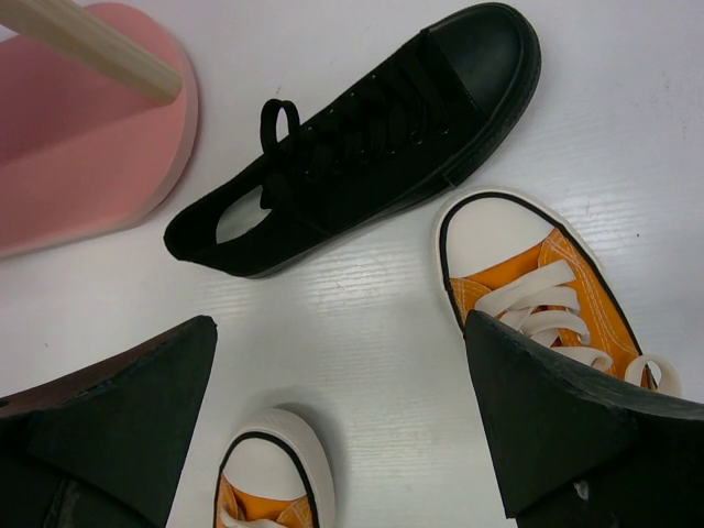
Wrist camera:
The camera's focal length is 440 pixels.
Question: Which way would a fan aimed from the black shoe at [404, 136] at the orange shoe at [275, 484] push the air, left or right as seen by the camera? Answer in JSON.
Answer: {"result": "left"}

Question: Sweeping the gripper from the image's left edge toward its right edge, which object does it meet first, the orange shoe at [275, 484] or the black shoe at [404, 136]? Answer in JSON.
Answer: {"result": "the orange shoe"}

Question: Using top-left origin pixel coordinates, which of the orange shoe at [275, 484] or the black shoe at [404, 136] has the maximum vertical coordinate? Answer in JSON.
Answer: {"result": "the orange shoe"}

